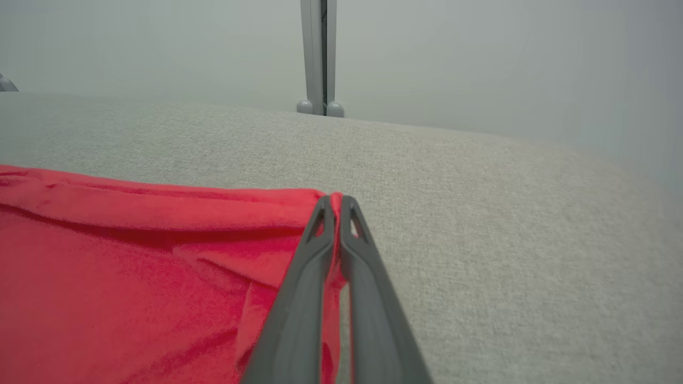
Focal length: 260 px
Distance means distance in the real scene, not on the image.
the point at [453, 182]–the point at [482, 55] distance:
383 millimetres
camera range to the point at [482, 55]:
469 millimetres
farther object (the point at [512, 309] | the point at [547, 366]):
the point at [512, 309]
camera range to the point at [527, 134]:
549 millimetres
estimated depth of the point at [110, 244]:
160 millimetres
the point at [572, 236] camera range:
182 millimetres
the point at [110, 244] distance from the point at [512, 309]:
245 millimetres
